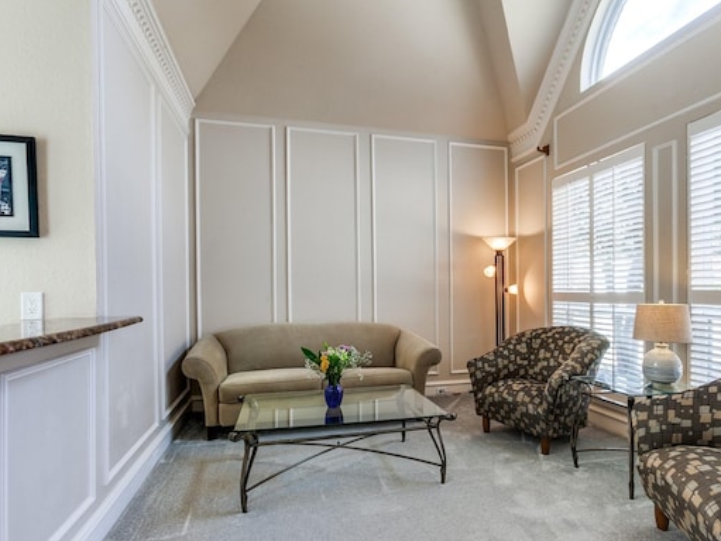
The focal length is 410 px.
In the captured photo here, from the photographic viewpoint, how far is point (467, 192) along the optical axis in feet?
15.0

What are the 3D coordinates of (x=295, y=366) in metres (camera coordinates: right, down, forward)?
(-0.59, 0.89, 3.85)

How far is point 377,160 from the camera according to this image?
4383 mm

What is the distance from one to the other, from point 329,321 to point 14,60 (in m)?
2.96

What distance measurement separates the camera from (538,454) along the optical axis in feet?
9.05

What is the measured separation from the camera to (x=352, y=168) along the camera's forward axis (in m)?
4.33

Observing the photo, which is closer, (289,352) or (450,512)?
(450,512)

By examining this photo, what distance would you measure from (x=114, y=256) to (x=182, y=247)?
1.61m

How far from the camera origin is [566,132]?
3.66 meters

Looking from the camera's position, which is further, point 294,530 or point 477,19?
point 477,19

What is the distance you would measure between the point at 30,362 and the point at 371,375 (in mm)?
2419

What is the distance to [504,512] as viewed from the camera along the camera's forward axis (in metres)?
2.06

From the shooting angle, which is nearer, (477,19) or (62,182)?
(62,182)

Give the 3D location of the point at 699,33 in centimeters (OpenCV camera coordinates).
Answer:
(211, -147, 244)

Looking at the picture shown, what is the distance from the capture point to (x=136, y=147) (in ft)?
8.27

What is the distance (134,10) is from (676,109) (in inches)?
133

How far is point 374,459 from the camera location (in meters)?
2.77

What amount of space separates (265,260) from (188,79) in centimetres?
167

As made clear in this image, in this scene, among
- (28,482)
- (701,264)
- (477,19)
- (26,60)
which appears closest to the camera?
(28,482)

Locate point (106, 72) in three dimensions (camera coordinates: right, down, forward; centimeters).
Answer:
(-121, -94, 208)

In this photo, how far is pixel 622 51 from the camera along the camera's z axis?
3167mm

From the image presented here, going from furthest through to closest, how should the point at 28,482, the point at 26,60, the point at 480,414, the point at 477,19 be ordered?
1. the point at 477,19
2. the point at 480,414
3. the point at 26,60
4. the point at 28,482

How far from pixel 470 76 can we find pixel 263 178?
2339 mm
